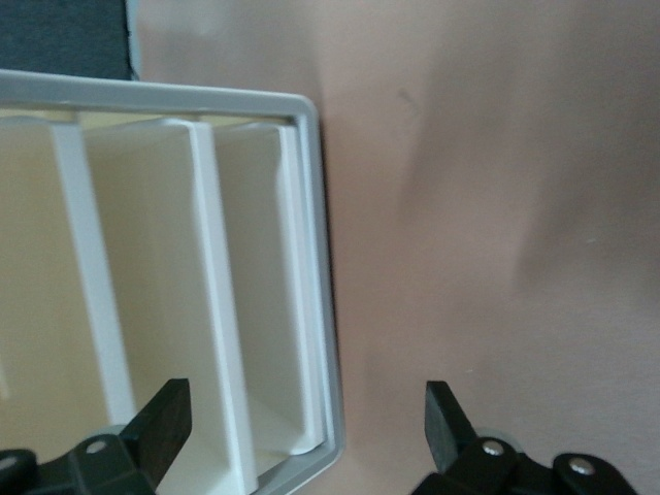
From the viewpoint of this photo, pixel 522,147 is 7.3 in away.
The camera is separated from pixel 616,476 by 3.7 in.
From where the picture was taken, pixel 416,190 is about 9.3 in away.
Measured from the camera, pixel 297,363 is 12.7 in away.
